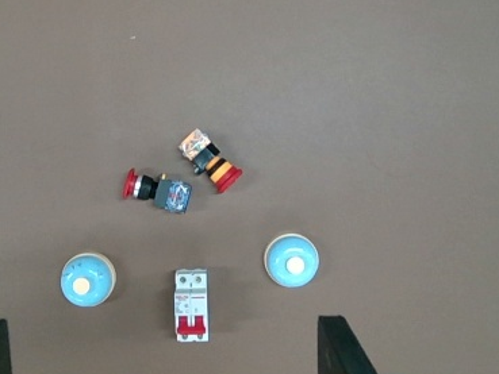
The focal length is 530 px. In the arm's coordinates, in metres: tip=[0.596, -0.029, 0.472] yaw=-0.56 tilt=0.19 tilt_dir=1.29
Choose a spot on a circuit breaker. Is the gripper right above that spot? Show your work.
Circuit breaker: pixel (191, 305)
Where the gripper would land: (206, 212)
Error right in the picture: about -0.017 m
Error up in the picture: about -0.098 m
Picture right, in the arm's axes = (cos(yaw), sin(yaw)) = (cos(-0.56), sin(-0.56)) = (0.847, -0.531)
Picture up, in the arm's axes = (-sin(yaw), cos(yaw)) = (0.531, 0.847)
Move = error right * picture right + error up * picture up = -0.017 * (0.847, -0.531) + (-0.098) * (0.531, 0.847) = (-0.066, -0.074) m
Target = tip + move = (0.596, -0.029) + (-0.066, -0.074) = (0.530, -0.103) m
Length of the move = sqrt((-0.066)^2 + (-0.074)^2) = 0.099 m
Lined up (within 0.02 m)? 0.099 >= 0.02, so no
